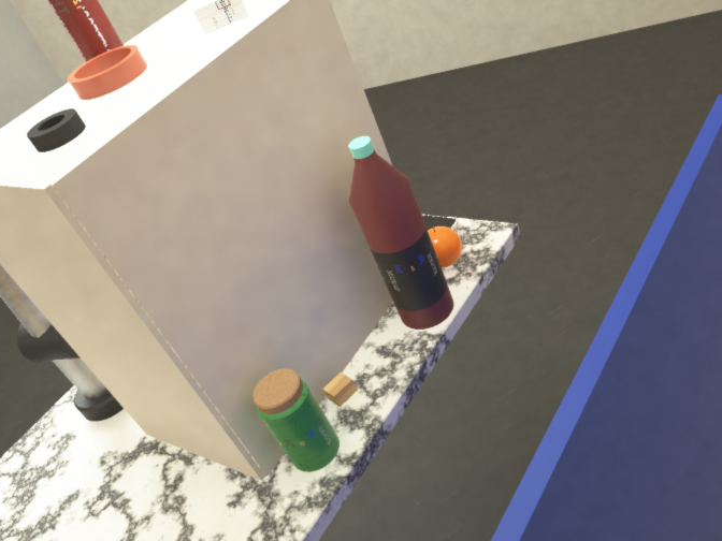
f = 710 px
Estimate how far from the lens the jar at pixel (295, 420) is. I need it in m.
Maybe 0.890m.
At what distance from the camera does the bottle at pixel (398, 238) appear, in m?
Maybe 0.986m.
What distance separates the spot at (426, 237) from the camera, in m?
Approximately 1.017m.
Does the camera see the spot at (273, 404) from a shorter distance than the spot at (321, 257)? Answer yes or no.
Yes.
